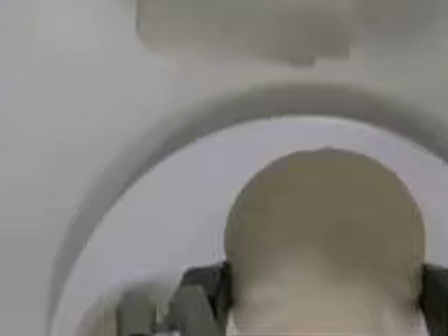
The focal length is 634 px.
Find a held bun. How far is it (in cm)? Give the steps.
Pixel: (325, 238)
Edges: (224, 243), (425, 243)
Size in the image = 425 − 224 = 201 px
Real size ≈ 7.3 cm
Distance from the camera = focal length × real size / size in the image = 634 × 7.3 / 201 = 23.0 cm
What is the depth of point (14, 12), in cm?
41.1
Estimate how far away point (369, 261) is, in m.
0.23
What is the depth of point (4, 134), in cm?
40.4
